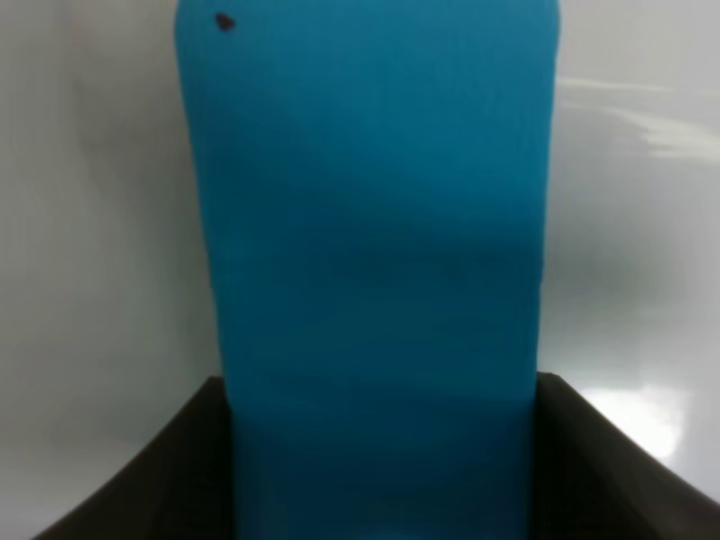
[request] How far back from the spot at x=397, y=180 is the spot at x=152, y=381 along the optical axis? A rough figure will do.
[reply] roughly 4cm
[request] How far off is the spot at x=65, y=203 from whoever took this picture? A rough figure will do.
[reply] roughly 14cm
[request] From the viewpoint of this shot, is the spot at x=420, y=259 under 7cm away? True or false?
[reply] false
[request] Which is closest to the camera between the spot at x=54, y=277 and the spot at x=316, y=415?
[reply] the spot at x=316, y=415
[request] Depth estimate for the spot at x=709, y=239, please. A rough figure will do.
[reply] roughly 14cm
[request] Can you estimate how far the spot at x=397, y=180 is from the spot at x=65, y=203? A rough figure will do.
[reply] roughly 7cm
